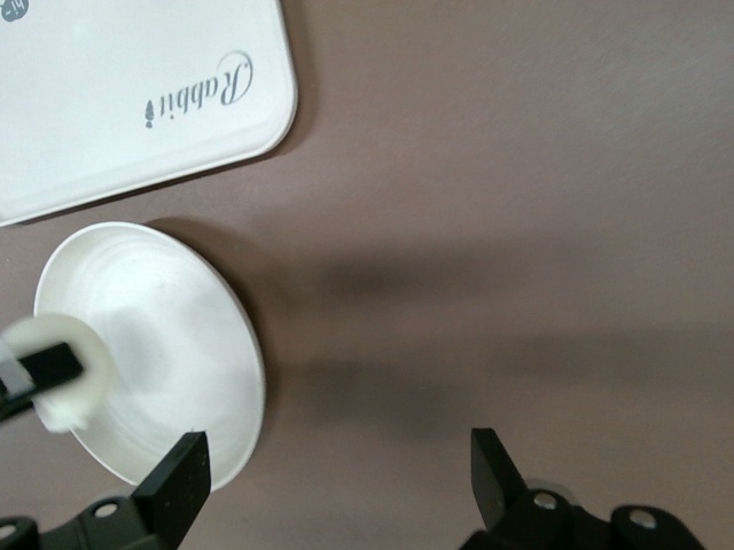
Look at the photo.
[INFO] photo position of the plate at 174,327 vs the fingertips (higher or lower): Higher
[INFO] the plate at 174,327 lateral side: Left
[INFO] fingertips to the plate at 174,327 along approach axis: 15.1 cm
